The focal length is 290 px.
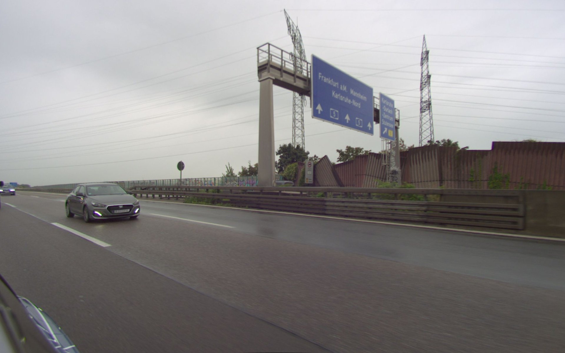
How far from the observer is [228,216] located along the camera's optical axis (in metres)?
12.1

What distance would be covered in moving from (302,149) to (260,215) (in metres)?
37.8

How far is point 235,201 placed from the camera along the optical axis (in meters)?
16.5

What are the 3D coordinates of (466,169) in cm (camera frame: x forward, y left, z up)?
(2751, -1764, 55)

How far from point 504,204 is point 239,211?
35.7 feet

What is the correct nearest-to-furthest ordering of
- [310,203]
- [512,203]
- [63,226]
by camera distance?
[512,203], [63,226], [310,203]

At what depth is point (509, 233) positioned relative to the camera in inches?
305

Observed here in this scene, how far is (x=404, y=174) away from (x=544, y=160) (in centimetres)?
1115

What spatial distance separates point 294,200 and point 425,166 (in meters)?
21.8

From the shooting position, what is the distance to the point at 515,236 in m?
7.69

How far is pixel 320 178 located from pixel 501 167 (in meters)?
19.4

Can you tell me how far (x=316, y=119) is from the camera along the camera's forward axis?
19.4 metres

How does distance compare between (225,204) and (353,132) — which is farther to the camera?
(353,132)

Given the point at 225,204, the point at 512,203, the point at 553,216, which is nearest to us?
the point at 553,216

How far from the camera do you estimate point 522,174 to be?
2448 centimetres

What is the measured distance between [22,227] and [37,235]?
2.70m

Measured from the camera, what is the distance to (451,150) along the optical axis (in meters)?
28.4

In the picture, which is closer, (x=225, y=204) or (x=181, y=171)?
(x=225, y=204)

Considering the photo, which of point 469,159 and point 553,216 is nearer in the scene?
point 553,216

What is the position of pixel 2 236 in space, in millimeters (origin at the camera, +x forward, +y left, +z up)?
(8160, 7666, -1646)

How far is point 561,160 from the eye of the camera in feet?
74.8

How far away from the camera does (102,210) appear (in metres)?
12.6

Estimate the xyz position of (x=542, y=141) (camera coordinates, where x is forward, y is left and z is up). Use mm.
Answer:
(24217, -21779, 2770)
